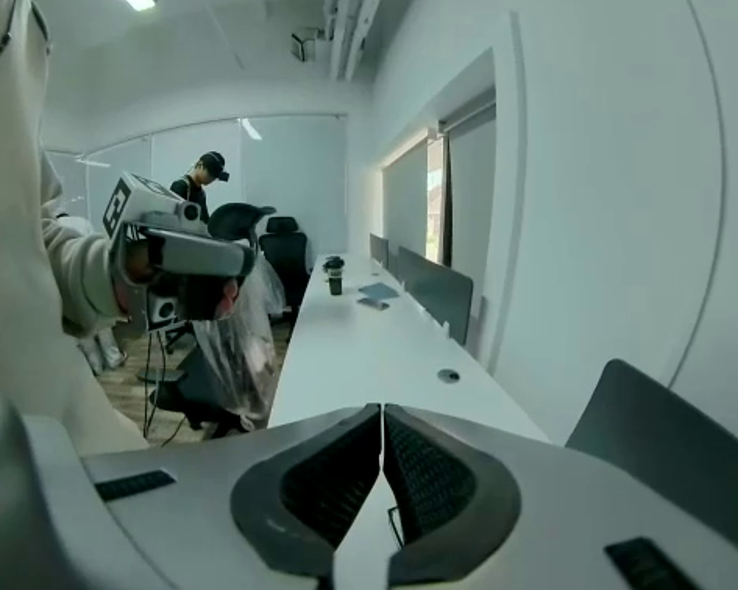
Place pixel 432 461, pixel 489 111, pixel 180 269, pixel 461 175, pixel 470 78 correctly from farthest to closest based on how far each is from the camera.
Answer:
pixel 461 175 > pixel 489 111 > pixel 470 78 > pixel 180 269 > pixel 432 461

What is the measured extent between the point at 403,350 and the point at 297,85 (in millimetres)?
2717

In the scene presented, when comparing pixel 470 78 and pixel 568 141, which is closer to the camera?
pixel 568 141

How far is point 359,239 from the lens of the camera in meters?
2.568

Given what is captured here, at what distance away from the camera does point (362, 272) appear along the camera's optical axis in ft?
5.752

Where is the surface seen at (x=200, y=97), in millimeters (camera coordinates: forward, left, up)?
(1649, 1719, 1951)

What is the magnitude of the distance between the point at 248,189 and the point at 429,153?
1763 mm

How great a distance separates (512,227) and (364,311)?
0.700 m

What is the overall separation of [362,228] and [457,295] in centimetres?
196.7

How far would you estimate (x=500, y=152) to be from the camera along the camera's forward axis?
56.7cm

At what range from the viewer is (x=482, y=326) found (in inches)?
28.93

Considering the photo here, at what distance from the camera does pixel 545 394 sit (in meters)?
0.500

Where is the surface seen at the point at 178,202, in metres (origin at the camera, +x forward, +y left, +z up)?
(0.207, 0.207, 0.098)

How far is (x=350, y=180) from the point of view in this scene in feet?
7.649

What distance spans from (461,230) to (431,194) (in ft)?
1.322

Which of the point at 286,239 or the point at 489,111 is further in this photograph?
the point at 286,239

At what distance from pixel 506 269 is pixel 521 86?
0.530m

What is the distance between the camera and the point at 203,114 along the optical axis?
1.725 m

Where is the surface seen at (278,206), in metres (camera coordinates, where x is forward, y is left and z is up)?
(2.232, 0.924, 0.888)

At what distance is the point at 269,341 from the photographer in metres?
0.982

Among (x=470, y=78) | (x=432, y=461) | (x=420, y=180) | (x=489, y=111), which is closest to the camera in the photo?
(x=432, y=461)

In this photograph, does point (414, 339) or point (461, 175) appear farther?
point (461, 175)

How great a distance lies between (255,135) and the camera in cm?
194.3
